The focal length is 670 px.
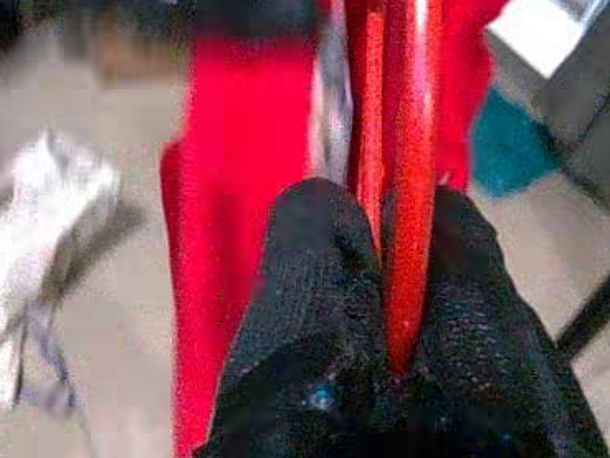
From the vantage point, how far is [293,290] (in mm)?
67

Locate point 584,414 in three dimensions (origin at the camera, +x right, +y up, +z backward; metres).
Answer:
(0.025, -0.017, -0.061)

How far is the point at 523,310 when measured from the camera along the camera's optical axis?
0.07 m

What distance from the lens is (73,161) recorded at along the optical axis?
3.668ft

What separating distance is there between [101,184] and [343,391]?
0.99 meters

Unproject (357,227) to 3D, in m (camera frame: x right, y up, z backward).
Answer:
(0.006, 0.000, -0.076)

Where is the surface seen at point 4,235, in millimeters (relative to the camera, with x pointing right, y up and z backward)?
(-427, -8, -965)

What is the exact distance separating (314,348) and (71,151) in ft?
3.80

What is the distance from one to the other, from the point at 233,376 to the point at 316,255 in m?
0.01

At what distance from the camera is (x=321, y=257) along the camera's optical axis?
0.07 metres

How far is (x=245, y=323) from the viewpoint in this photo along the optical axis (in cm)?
6.7

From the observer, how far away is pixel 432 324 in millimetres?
65

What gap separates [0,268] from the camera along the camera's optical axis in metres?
0.94

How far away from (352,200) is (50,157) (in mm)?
1107

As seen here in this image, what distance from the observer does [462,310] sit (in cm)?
6.5

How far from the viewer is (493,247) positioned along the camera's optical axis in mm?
76
